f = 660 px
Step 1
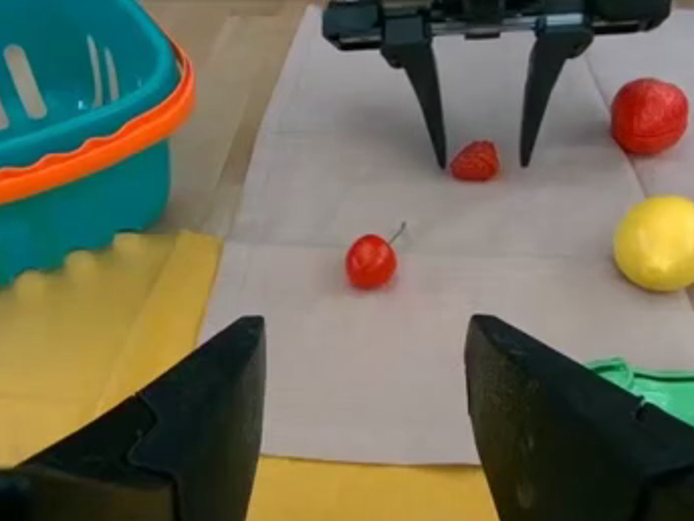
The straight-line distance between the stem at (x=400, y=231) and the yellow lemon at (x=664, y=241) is 12.5 centimetres.
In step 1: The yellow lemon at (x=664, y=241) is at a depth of 29.8 centimetres.
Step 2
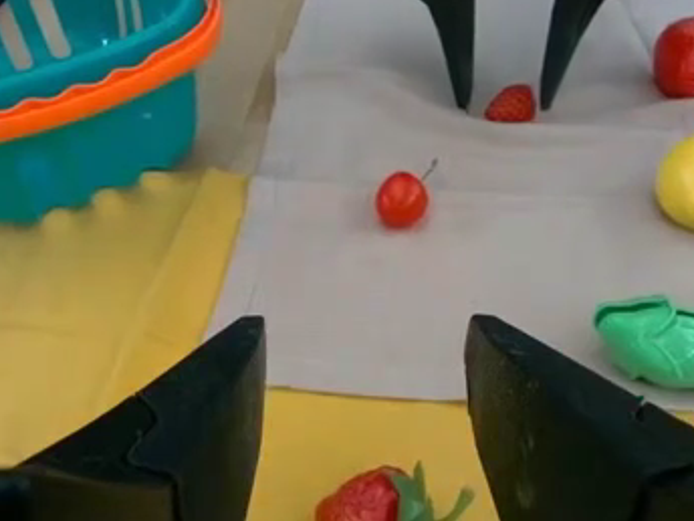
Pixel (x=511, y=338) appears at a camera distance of 9.7 centimetres.
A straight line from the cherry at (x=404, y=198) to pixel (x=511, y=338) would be 20.9 centimetres long.
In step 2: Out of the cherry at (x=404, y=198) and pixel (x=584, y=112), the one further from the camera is pixel (x=584, y=112).
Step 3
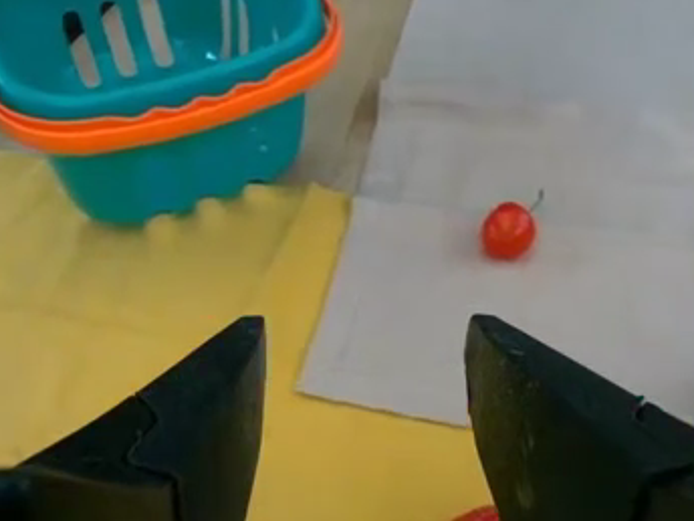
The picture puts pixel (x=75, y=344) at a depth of 28.0 centimetres.
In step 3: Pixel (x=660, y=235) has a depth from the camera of 31.9 centimetres.
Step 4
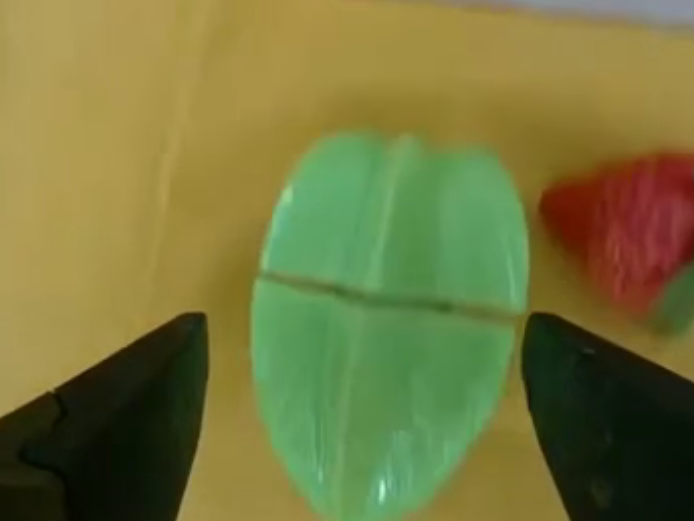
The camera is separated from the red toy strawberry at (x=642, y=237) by 12.0 centimetres.
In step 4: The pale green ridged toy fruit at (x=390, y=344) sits 11.3 centimetres from the camera.
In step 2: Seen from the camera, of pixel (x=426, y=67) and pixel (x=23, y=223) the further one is pixel (x=426, y=67).
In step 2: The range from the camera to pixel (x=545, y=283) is 28.5 centimetres.
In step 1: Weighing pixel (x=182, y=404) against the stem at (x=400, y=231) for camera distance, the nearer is pixel (x=182, y=404).
